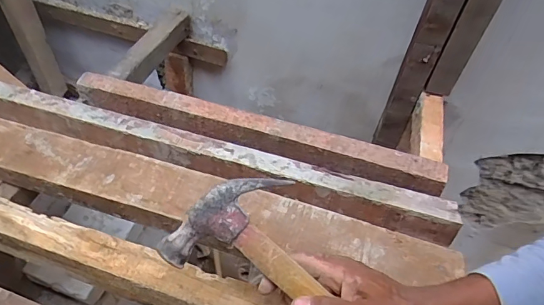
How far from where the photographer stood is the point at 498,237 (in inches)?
43.97

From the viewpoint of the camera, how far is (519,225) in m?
1.069

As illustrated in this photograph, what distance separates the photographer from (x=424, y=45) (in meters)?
0.677

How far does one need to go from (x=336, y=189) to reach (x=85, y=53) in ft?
2.820

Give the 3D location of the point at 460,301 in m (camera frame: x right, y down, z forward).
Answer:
(0.164, 0.130, 0.377)

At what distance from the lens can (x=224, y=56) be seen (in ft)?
3.153

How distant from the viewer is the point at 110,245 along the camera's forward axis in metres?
0.458

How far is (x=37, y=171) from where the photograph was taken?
1.773ft

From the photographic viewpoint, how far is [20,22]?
0.968 meters

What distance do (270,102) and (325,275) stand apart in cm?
69.7

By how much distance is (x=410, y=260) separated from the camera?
48.3 cm

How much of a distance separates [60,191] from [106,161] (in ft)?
0.235

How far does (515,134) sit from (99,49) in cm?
99.1

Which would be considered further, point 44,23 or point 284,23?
point 44,23

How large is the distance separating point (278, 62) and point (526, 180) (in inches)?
24.30

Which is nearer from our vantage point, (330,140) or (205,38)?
(330,140)

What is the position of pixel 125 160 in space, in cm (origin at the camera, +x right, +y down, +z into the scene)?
(-19.9, 1.1, 55.8)

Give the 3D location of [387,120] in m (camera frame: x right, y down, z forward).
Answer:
(0.217, -0.060, 0.808)

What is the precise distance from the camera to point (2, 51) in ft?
3.357

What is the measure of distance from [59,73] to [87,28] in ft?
0.585

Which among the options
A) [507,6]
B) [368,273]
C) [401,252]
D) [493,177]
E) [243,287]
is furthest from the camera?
[493,177]

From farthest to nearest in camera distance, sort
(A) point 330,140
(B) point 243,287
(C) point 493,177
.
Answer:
(C) point 493,177, (A) point 330,140, (B) point 243,287

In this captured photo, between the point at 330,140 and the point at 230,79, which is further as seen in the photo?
the point at 230,79
